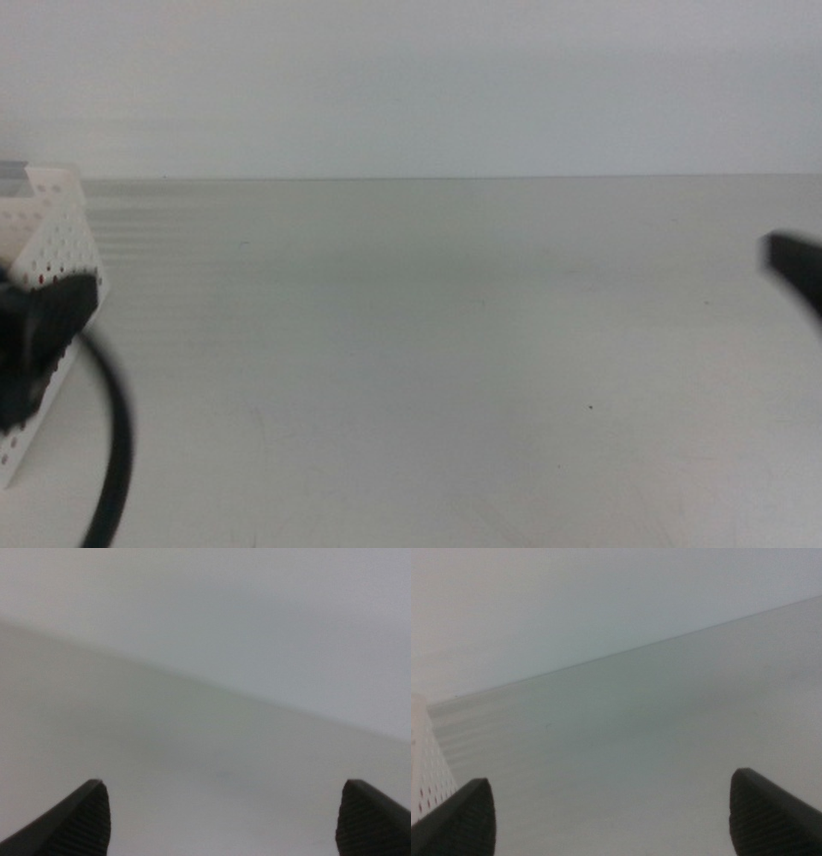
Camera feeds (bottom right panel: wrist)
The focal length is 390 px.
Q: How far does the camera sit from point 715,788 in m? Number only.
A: 0.432
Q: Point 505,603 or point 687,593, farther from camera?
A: point 687,593
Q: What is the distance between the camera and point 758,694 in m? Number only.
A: 0.538
